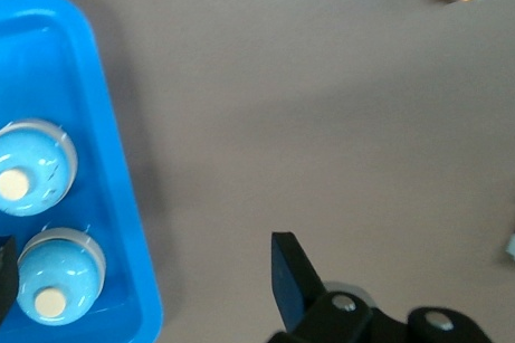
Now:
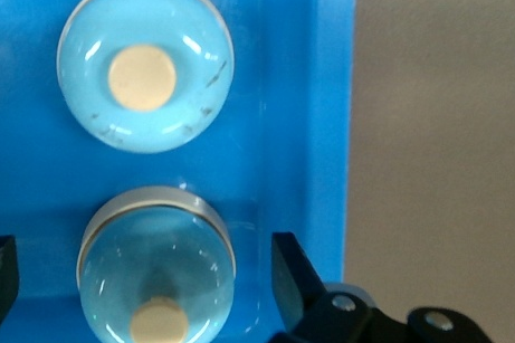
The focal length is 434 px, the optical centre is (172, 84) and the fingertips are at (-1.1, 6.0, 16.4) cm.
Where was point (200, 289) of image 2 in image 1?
[72, 282]
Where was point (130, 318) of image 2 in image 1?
[35, 302]
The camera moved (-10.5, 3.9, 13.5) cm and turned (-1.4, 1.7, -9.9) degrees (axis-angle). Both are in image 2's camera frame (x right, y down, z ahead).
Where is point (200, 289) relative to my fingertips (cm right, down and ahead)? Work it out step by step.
In image 1: (72, 282)
Lens distortion: small
With the camera's turn undone = (72, 282) rotated by (1.4, -1.7, 9.9) degrees = (28, 250)
Disparity in x = 28 − 200 = -172 px
Pixels from centre = 28 − 172 = -144 px
Depth = (focal length × move right − pixels from centre × move ahead) / disparity = (434 × (-10.5) − (-144) × 13.5) / (-172) = (-4557 − (-1944)) / (-172) = -2613 / (-172) = 15.2 cm
Right of the camera = (x − centre x) × depth / focal length = (200 − 172) × 15.2 / 434 = 1.0 cm
Down from the camera = (y − centre y) × depth / focal length = (289 − 84) × 15.2 / 434 = 7.2 cm
From the fingertips = (right, down, depth) − fingertips = (1.0, 7.2, 15.2) − (-1.1, 6.0, 16.4) = (2.1, 1.2, -1.2) cm
If I closed now, would that point be between the fingertips? maybe
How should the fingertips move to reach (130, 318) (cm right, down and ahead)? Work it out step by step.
In image 1: (35, 302)
Lens distortion: small
With the camera's turn undone = (35, 302) rotated by (1.4, -1.7, 9.9) degrees = (-12, 263)
Disparity in x = -12 − 130 = -142 px
Pixels from centre = -12 − 172 = -184 px
Depth = (focal length × move right − pixels from centre × move ahead) / disparity = (434 × (-10.5) − (-184) × 13.5) / (-142) = (-4557 − (-2484)) / (-142) = -2073 / (-142) = 14.6 cm
Right of the camera = (x − centre x) × depth / focal length = (130 − 172) × 14.6 / 434 = -1.4 cm
Down from the camera = (y − centre y) × depth / focal length = (318 − 84) × 14.6 / 434 = 7.9 cm
From the fingertips = (right, down, depth) − fingertips = (-1.4, 7.9, 14.6) − (-1.1, 6.0, 16.4) = (-0.3, 1.9, -1.8) cm
If I closed now, would that point be between the fingertips? maybe
